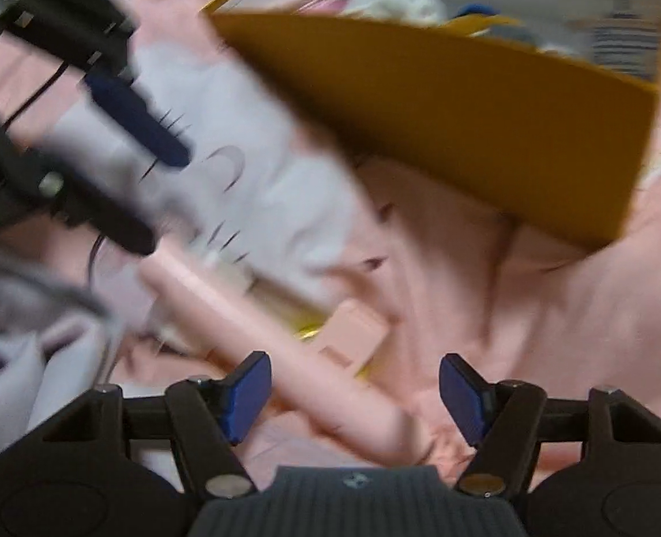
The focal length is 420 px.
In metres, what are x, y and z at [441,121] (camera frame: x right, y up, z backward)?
(0.054, 0.073, -0.200)

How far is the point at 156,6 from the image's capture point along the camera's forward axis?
373mm

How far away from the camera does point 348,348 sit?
0.211m

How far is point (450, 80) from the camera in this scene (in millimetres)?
170

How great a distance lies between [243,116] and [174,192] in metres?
0.065

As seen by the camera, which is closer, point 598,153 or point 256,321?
point 598,153

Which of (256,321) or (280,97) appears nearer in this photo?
(256,321)

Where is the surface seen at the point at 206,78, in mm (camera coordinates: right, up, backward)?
(-82, 122, -253)

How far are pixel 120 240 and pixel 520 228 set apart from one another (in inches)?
8.19

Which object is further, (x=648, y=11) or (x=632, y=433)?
(x=648, y=11)

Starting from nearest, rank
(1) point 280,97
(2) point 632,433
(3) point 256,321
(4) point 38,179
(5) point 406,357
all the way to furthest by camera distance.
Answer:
(2) point 632,433
(4) point 38,179
(3) point 256,321
(5) point 406,357
(1) point 280,97

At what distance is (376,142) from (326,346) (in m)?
0.130

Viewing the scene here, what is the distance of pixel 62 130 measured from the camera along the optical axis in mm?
218

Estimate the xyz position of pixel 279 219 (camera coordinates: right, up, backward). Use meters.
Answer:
(-0.026, 0.025, -0.219)

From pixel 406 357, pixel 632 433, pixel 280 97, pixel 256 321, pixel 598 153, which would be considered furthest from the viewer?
pixel 280 97

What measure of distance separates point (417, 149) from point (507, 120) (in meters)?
0.073

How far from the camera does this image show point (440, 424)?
0.218 metres

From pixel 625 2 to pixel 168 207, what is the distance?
0.841 ft

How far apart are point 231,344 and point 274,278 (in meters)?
0.050

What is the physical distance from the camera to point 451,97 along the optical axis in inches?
7.09

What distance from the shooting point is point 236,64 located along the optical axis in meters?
0.266

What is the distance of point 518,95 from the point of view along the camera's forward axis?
0.151 metres

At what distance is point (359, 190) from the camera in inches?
9.81
